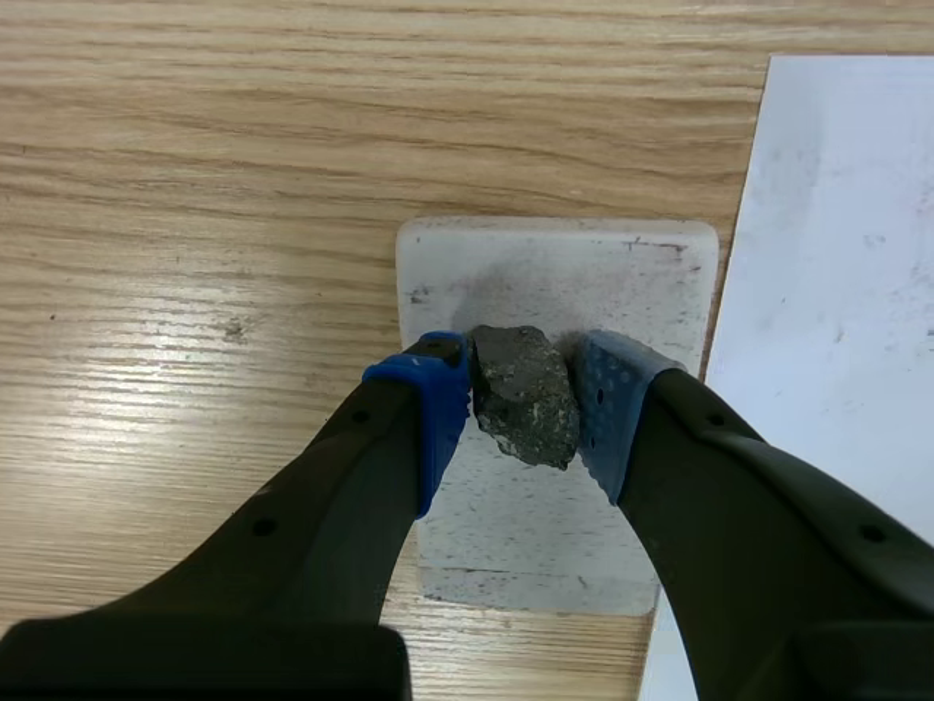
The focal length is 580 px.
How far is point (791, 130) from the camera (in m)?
0.106
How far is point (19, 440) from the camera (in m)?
0.158
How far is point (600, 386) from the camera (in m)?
0.119
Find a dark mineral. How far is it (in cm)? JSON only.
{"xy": [523, 397], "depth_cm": 12.0}
